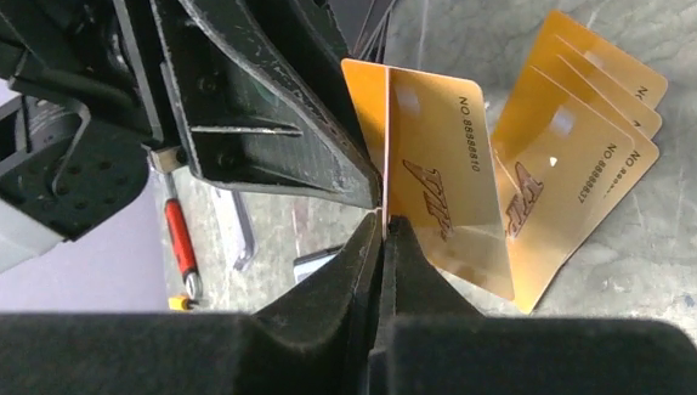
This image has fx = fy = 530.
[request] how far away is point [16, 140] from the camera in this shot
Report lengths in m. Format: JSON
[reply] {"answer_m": 0.29}
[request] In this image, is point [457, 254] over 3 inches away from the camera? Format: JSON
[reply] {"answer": true}
